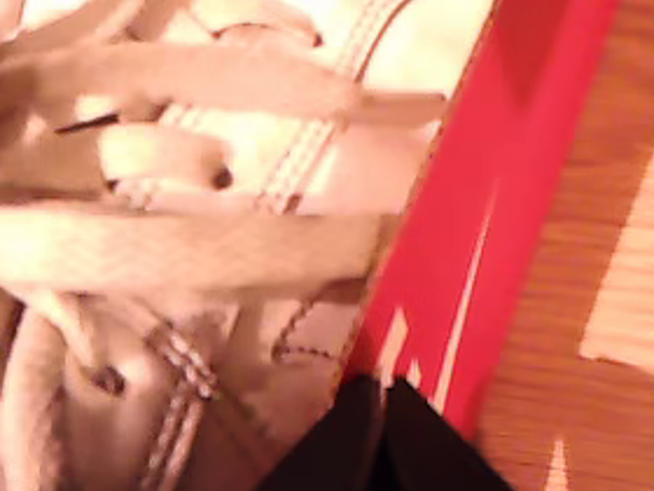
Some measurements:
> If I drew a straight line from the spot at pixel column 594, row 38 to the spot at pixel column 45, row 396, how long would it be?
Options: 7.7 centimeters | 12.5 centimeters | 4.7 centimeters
12.5 centimeters
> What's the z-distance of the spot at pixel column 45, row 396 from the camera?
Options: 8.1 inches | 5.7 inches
5.7 inches
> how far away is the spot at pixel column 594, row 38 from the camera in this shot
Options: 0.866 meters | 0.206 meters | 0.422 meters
0.206 meters
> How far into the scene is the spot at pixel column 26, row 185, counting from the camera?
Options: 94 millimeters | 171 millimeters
171 millimeters
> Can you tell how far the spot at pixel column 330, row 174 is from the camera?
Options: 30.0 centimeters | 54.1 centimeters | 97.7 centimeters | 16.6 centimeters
16.6 centimeters
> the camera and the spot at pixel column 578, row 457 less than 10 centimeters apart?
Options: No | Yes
No
